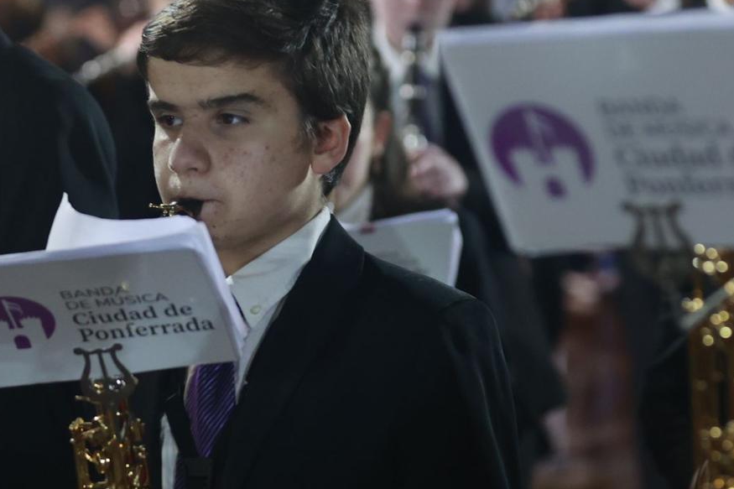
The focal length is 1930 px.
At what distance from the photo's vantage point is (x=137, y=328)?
250 cm

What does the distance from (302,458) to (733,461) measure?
795 millimetres

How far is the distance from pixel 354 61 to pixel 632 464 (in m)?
6.16

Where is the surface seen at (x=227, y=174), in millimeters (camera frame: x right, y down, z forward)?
(-210, -106, 2897)

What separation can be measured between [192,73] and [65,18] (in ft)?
24.2

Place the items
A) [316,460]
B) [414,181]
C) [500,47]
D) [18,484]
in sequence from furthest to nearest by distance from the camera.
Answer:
[414,181] → [18,484] → [316,460] → [500,47]

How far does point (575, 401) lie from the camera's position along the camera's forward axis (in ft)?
34.4

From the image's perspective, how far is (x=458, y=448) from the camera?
2723 mm

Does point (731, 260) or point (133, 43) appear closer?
point (731, 260)

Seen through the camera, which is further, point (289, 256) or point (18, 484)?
point (18, 484)

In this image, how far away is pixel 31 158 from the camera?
3554 millimetres

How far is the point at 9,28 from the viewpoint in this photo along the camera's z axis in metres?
10.5

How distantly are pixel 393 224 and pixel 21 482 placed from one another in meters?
1.10

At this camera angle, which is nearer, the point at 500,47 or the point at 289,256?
the point at 500,47

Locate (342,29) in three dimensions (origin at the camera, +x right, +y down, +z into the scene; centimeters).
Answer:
(-4, -35, 310)

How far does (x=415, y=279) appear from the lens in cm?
290

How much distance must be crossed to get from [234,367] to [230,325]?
1.32ft

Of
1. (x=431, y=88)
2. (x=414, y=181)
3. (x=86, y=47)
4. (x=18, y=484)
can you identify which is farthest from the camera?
(x=86, y=47)

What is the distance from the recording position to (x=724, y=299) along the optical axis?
2.08 m

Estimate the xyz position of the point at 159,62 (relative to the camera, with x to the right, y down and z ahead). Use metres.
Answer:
(-0.32, -0.28, 2.95)

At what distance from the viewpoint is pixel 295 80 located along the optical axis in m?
2.97

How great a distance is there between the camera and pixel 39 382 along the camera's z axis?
2714 millimetres

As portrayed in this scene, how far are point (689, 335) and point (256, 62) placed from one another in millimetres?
1025
